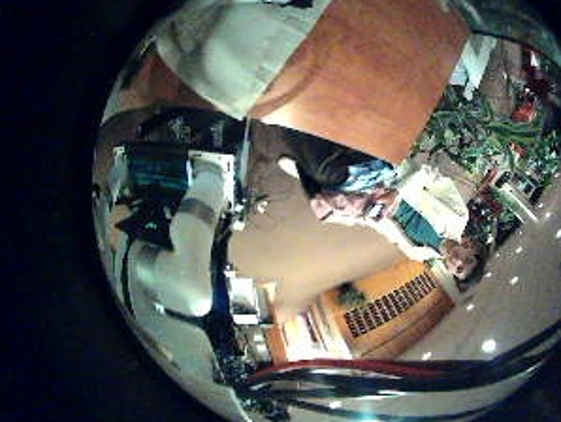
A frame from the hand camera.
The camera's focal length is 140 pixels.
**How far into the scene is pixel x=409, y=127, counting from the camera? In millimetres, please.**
222 millimetres

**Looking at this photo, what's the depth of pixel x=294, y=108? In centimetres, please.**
23.7 centimetres

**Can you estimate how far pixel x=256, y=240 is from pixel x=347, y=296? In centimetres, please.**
328.9 centimetres

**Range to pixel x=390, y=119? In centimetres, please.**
22.1 centimetres

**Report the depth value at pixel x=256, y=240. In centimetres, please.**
192.7 centimetres

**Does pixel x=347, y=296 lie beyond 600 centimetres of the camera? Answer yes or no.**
no

